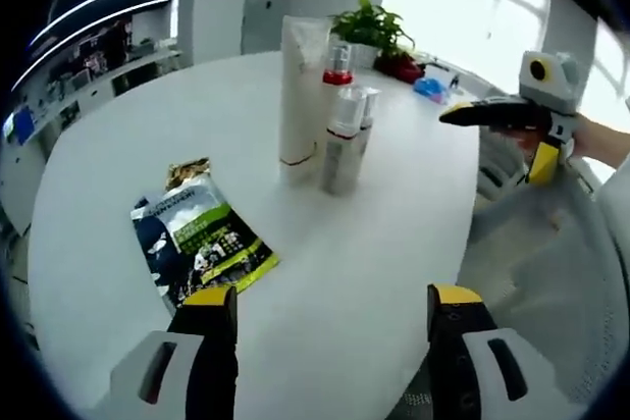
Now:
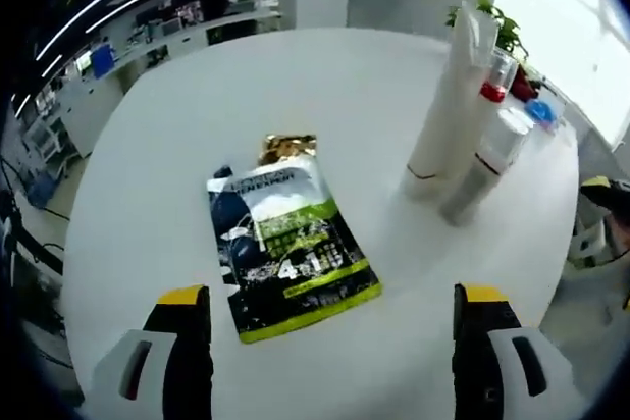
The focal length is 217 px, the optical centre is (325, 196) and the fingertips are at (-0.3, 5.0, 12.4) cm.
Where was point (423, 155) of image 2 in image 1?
[286, 145]
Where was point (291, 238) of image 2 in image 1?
[199, 238]
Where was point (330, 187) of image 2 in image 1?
[224, 193]
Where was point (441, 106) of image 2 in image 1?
[288, 101]
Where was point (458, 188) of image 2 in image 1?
[324, 162]
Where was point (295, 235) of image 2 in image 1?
[202, 235]
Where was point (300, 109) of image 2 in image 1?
[195, 139]
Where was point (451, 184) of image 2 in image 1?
[320, 161]
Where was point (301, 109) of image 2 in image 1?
[196, 139]
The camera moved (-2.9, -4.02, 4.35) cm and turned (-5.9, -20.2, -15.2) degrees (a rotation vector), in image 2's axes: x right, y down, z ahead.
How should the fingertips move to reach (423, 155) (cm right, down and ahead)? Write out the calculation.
Same point in image 1: (286, 145)
Lens distortion: too large to triangulate
Depth: about 17.1 cm
Right of the camera: about 8.4 cm
Down from the camera: about -3.5 cm
From the fingertips = (right, down, depth) - fingertips = (8.4, -3.5, 17.1) - (-0.3, 5.0, 12.4) = (8.7, -8.5, 4.7) cm
Would the fingertips close on that exact spot? no
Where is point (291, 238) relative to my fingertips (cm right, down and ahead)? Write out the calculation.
Same point in image 1: (199, 238)
Lens distortion: large, but it has little effect on this depth
Without the rotation = (199, 238) rotated by (5.9, 20.2, 15.2) degrees = (284, 191)
Shift in y = 191 - 238 = -47 px
Pixels from centre = 191 - 196 = -5 px
Depth = (focal length * move down - pixels from centre * move ahead) / shift = (217 * (-4.02) - (-5) * 4.35) / (-47) = (-872.34 - (-21.75)) / (-47) = -850.59 / (-47) = 18.1 cm
Right of the camera = (x - centre x) * depth / focal length = (291 - 325) * 18.1 / 217 = -2.8 cm
Down from the camera = (y - centre y) * depth / focal length = (238 - 196) * 18.1 / 217 = 3.5 cm
From the fingertips = (right, down, depth) - fingertips = (-2.8, 3.5, 18.1) - (-0.3, 5.0, 12.4) = (-2.5, -1.5, 5.7) cm
Would the fingertips close on that exact spot? no
